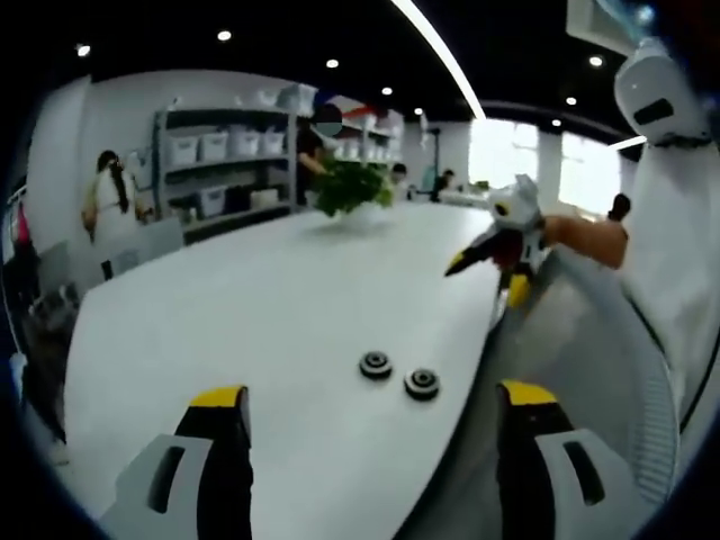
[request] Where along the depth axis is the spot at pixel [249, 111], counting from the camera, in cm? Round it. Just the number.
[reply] 176
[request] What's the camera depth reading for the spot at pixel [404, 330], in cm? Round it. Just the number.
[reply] 40
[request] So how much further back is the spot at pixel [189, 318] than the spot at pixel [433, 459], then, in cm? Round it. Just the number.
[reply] 21
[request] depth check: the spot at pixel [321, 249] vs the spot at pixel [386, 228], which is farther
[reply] spot at pixel [386, 228]
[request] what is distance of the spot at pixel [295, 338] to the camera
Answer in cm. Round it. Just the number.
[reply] 37
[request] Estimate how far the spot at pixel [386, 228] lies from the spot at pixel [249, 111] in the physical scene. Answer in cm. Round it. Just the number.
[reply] 205
